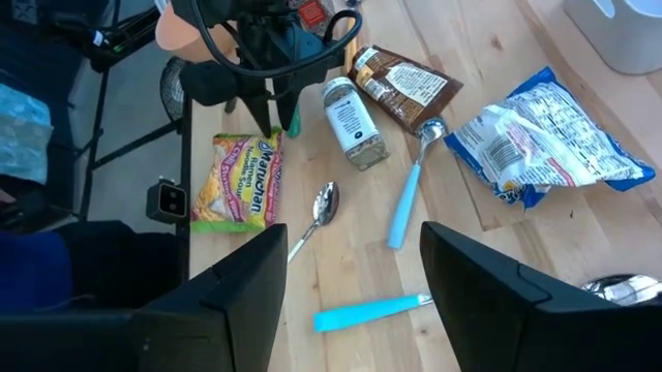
Taking depth into account, the spot at 637,302 and the spot at 375,119 are 28.4 cm apart.
The distance between the lens and the spot at 262,106 is 37.7 cm.
Along the optical axis, the spot at 567,65 is offset behind the spot at 637,302 by 10.3 cm.
The camera sees the spot at 375,119 at a depth of 40.5 cm.
Looking through the camera, the spot at 37,78 is about 242.3 cm away.
The Euclidean distance from the spot at 262,106 to the spot at 267,123 measures 2.9 cm.
